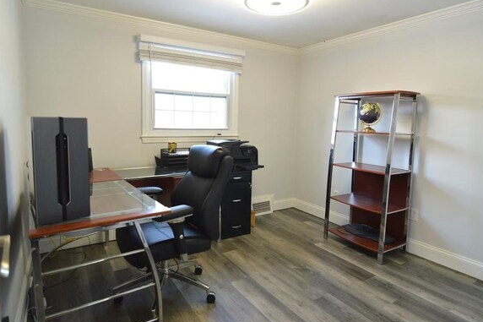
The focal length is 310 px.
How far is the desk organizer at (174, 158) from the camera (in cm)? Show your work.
Endpoints: (154, 157), (188, 157)
True span ≈ 35.9 cm
Apparent span = 188 - 154 = 34 px
Depth = focal length · true span / apparent span = 310 · 35.9 / 34 = 327.3 cm
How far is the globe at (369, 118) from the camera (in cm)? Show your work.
Endpoints: (369, 102), (369, 133)
True span ≈ 31.7 cm
Apparent span = 133 - 102 = 31 px
Depth = focal length · true span / apparent span = 310 · 31.7 / 31 = 317.0 cm
